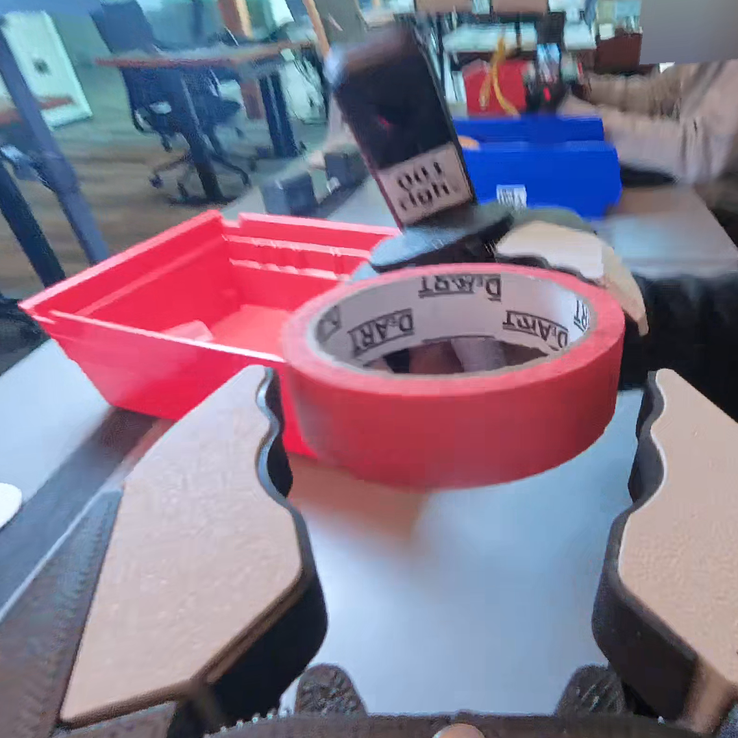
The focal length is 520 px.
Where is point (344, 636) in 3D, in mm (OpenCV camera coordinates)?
(-12, 148, 286)

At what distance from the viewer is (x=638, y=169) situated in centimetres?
84.0

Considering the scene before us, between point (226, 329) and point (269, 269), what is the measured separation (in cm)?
7.8

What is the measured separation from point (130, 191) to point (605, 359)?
4.18 m

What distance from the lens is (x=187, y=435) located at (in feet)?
0.34

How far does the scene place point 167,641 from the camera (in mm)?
67

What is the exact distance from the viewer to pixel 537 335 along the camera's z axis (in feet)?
0.54

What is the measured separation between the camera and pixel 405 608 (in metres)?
0.29

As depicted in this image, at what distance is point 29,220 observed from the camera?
2.29 meters

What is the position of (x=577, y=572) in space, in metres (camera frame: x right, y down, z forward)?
(0.124, 0.122, 0.288)

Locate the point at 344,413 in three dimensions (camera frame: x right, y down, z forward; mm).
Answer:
(-4, 10, 115)

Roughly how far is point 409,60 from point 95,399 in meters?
0.42

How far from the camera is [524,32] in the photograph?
2.53 m

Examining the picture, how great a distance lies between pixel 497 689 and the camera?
0.25 m

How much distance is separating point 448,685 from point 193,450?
223mm

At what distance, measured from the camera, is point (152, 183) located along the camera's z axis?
390.9 cm
